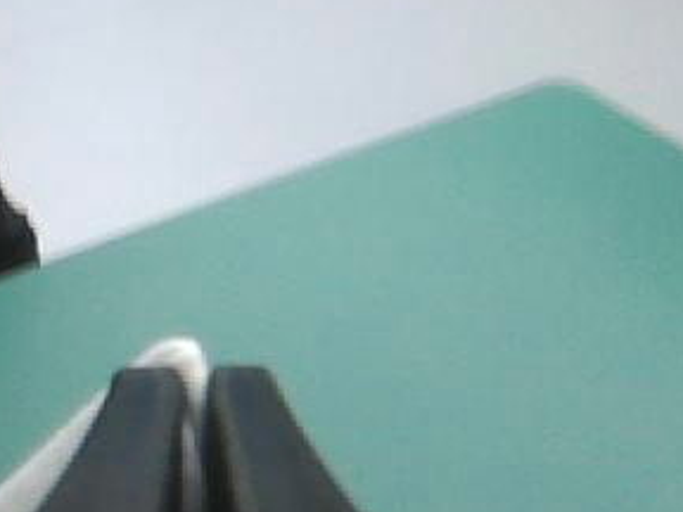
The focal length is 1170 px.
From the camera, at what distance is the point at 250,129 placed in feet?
7.602

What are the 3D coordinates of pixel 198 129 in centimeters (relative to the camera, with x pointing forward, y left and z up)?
(230.4, 28.3, 25.1)

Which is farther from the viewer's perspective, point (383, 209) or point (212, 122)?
point (212, 122)

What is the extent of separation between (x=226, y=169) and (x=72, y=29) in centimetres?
65.2

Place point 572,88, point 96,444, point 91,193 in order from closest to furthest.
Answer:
point 96,444 → point 572,88 → point 91,193

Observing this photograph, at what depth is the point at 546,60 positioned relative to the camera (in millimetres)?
2606

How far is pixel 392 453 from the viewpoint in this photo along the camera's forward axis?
749 millimetres

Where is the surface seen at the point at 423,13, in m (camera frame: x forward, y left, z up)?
(2.741, -0.192, 0.568)

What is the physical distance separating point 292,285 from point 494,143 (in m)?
0.260

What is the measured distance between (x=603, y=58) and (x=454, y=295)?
1.888 meters

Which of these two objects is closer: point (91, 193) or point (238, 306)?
point (238, 306)

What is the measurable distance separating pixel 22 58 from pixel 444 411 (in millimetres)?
1930

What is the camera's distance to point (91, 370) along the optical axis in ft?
2.571

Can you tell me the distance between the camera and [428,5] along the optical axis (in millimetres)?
2762

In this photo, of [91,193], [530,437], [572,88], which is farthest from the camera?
[91,193]

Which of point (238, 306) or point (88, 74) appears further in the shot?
point (88, 74)

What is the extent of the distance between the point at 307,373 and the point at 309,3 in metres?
2.056

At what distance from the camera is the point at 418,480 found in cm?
73.3

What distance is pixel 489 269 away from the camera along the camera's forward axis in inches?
35.24

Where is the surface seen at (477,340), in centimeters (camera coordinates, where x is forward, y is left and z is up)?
(83.5, -9.2, -5.7)

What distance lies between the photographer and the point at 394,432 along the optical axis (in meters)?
0.763

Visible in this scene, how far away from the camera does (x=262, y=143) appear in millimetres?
2276

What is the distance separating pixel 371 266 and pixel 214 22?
1.860 meters
